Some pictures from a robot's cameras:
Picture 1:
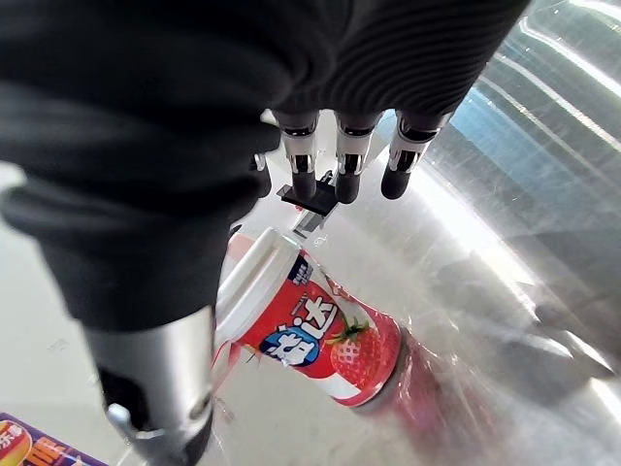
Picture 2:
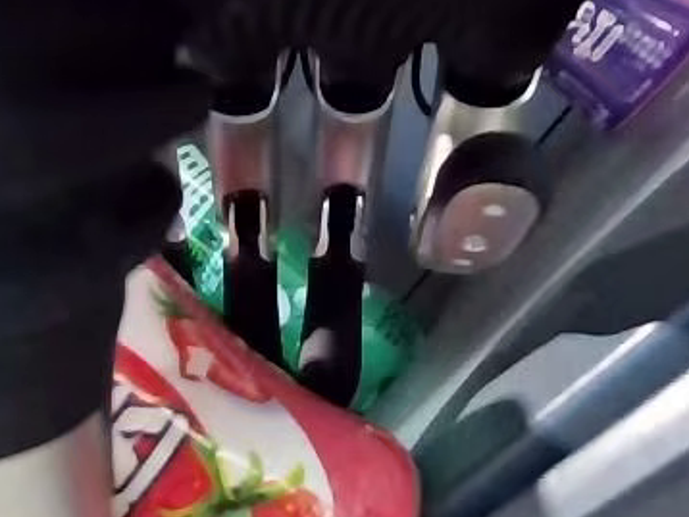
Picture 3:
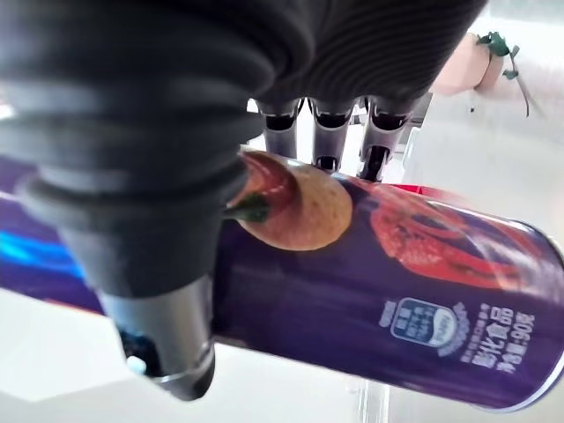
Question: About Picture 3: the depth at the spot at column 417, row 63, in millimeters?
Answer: Depth: 73 mm.

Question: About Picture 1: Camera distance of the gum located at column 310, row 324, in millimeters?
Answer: That's 126 mm.

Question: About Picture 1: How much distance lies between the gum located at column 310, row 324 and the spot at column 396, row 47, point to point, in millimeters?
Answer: About 101 mm.

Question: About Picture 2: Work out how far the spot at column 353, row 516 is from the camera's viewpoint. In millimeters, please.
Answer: Close to 92 mm.

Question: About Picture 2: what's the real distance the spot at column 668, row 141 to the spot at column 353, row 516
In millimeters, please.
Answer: The distance is about 101 mm.

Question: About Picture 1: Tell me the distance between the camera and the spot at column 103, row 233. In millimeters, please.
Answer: Somewhere near 58 mm.

